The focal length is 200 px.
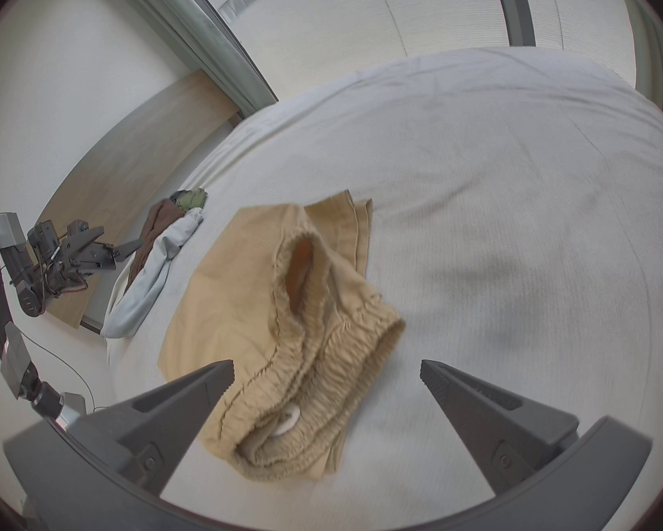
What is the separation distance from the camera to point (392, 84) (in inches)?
15.65

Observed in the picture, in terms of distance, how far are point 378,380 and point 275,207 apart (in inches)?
7.80

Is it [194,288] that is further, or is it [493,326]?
[194,288]

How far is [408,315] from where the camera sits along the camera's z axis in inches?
5.27

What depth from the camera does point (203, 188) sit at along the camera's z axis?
576mm

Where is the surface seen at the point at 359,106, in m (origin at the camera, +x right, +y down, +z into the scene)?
(0.065, -0.354, 0.379)

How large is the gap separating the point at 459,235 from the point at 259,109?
4.676ft

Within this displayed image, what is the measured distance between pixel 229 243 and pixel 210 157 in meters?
0.934

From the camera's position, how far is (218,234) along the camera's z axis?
1.120 feet

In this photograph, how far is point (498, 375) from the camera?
0.088m

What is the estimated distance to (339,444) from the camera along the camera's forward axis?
10.7 centimetres

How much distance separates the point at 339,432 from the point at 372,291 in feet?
0.313

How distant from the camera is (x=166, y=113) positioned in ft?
2.305

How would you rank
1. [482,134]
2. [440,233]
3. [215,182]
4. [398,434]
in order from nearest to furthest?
[398,434], [440,233], [482,134], [215,182]

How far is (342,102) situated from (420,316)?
55.5cm

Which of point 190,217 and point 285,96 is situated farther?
point 285,96

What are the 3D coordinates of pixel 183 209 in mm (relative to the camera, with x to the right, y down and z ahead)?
(-399, -152, 460)

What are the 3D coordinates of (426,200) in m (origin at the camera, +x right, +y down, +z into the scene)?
(0.089, -0.060, 0.174)

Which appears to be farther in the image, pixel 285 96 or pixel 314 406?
pixel 285 96

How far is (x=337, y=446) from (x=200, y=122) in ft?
4.652

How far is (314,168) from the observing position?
0.995 ft

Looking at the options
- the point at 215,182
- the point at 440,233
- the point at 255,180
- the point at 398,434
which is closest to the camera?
the point at 398,434

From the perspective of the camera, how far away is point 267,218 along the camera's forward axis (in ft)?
0.721
